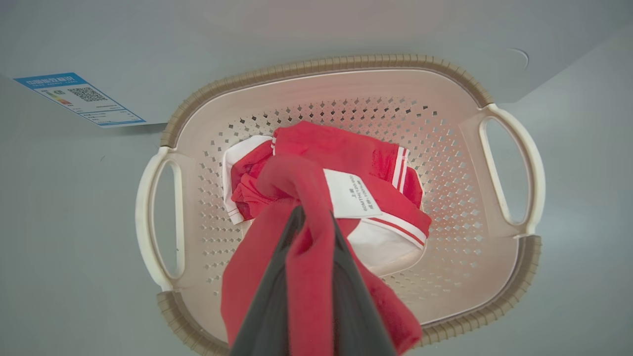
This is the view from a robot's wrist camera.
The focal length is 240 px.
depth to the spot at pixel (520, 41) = 216mm.
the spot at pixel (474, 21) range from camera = 196mm.
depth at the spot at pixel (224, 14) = 170mm.
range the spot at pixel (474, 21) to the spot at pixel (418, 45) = 46mm.
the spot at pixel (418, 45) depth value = 222mm.
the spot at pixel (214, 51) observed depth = 197mm.
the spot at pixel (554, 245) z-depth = 392mm.
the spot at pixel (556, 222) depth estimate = 401mm.
